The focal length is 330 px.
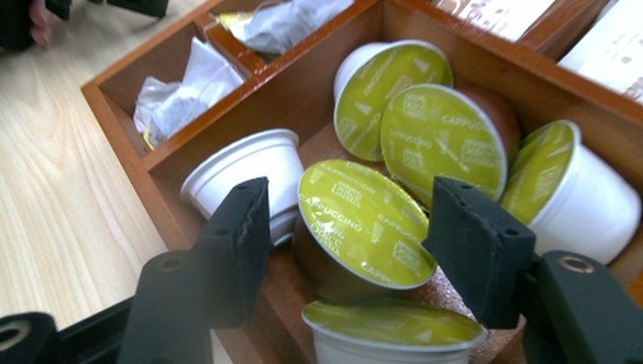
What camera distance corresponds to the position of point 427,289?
0.13 meters

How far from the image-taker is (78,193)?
0.621 ft

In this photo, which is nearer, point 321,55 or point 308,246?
point 308,246

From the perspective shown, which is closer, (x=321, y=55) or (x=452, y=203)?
(x=452, y=203)

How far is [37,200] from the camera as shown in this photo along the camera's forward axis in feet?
0.63

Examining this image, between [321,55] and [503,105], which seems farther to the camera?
[321,55]

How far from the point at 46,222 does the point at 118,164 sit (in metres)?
0.05

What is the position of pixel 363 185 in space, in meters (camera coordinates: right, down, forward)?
(0.015, 0.001, 0.117)

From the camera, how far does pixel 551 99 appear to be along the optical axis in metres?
0.11

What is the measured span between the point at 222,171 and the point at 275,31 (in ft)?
0.23

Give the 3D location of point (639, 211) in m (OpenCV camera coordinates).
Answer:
(0.092, 0.009, 0.095)

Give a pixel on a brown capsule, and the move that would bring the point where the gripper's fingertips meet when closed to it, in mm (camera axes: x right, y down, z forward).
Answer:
(357,228), offset (2, 8, -9)

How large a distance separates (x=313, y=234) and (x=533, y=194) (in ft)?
0.22

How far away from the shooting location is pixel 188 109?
0.15 meters

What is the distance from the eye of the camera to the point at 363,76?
126mm

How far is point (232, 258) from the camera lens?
0.07m

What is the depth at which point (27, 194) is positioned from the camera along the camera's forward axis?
196mm
